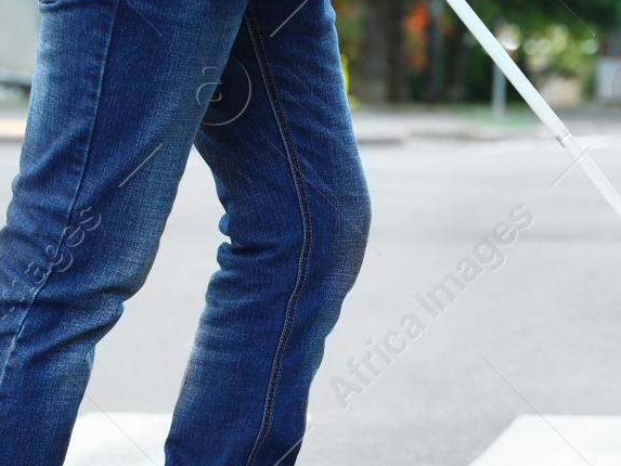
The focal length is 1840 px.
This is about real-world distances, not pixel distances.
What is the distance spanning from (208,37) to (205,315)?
0.46 meters

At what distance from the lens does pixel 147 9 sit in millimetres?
2508

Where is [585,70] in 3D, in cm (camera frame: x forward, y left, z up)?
(4152, -623, 367)

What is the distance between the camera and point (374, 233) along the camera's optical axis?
10.1 metres

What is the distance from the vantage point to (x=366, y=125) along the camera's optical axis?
24.2 metres

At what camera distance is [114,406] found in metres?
5.30

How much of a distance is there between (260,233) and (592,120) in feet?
92.5

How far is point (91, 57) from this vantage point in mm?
2493

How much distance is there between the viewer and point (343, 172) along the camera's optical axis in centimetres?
276

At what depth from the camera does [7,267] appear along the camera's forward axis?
2.52 meters

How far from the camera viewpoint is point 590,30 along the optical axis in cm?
3325

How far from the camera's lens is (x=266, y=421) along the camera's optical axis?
2.78 m

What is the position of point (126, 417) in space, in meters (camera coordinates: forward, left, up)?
(5.12, 0.51, -0.51)

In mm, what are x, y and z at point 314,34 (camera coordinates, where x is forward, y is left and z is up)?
(2750, -7, 295)
